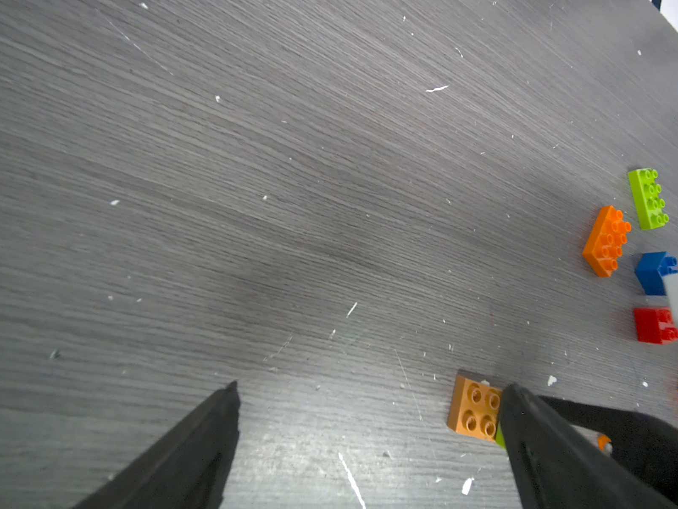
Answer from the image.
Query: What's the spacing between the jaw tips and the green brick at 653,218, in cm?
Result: 39.7 cm.
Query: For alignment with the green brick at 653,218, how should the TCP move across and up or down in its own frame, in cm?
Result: Right 32.1 cm, down 2.9 cm.
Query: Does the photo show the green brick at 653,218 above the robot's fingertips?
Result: Yes.
